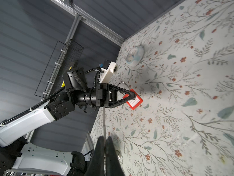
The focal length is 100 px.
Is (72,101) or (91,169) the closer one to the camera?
(91,169)

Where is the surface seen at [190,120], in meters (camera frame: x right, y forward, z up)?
(0.167, 0.249, -0.069)

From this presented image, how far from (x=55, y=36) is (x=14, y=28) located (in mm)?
215

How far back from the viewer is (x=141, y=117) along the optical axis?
0.372 m

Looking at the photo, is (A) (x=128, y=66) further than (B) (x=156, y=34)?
Yes

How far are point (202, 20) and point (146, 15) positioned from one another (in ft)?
1.073

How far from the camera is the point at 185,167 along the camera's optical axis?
0.227m

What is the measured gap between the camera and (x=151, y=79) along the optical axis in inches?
15.57

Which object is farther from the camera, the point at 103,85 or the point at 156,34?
the point at 156,34

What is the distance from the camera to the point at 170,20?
1.375 ft

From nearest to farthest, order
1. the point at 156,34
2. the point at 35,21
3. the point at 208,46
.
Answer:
the point at 208,46 < the point at 156,34 < the point at 35,21

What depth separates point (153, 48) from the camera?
0.446 metres

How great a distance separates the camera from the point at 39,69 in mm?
578

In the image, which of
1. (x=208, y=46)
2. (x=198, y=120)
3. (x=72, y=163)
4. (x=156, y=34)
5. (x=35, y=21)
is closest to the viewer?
(x=198, y=120)

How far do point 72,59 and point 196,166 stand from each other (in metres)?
0.730

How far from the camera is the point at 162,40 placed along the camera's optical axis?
0.417m

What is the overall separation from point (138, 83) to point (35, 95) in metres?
0.631

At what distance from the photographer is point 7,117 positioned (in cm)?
51.9

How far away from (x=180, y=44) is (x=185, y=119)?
22.1cm

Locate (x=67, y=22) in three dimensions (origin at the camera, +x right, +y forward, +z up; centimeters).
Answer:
(-34.1, 63.7, 42.2)

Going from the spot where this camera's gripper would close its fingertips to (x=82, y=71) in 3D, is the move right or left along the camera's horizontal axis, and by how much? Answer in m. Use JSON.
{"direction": "left", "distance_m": 0.097}

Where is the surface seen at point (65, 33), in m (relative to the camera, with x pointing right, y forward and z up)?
(-0.355, 0.635, 0.349)

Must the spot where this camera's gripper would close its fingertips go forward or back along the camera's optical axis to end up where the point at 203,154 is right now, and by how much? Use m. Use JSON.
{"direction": "forward", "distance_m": 0.119}

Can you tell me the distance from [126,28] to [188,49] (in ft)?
1.608

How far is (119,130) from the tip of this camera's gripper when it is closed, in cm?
37.6

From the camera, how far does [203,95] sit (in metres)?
0.246

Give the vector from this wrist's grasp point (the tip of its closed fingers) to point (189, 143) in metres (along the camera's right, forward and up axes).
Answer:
(0.168, 0.143, -0.064)
